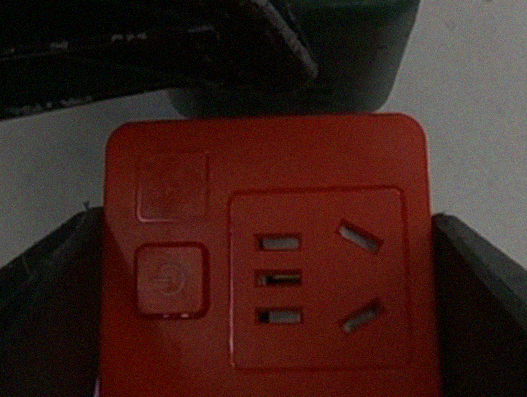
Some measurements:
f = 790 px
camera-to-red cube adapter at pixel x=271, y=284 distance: 0.137 m
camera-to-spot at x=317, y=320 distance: 0.134 m
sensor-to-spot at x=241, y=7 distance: 0.123 m
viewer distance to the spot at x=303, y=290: 0.135 m
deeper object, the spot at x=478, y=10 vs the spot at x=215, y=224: the spot at x=478, y=10
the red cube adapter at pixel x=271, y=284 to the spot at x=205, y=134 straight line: 0.029 m
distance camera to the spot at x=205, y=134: 0.140 m
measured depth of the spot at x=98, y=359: 0.137 m
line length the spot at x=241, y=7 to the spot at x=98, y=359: 0.065 m
